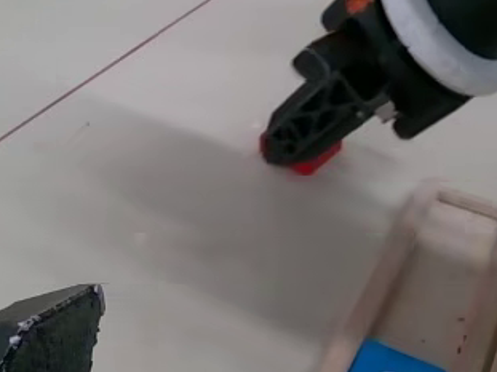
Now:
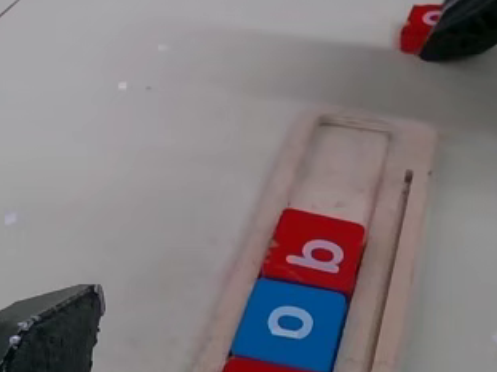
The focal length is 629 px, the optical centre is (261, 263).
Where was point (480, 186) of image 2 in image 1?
out of view
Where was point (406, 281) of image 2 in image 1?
out of view
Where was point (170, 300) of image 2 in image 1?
[279, 345]
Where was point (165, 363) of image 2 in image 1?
out of view
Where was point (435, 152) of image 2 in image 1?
out of view
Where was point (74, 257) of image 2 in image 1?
[193, 287]
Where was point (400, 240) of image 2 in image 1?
out of view
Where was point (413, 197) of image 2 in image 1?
out of view
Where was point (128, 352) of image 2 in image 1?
out of view
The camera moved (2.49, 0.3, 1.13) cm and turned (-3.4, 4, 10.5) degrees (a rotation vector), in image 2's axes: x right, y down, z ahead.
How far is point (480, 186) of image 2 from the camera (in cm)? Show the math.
Match in image 1: out of view, so can't triangulate
Depth by eye ≈ 23.9 cm
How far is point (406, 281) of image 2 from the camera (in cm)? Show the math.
Match in image 1: out of view, so can't triangulate
Depth by eye ≈ 20.9 cm
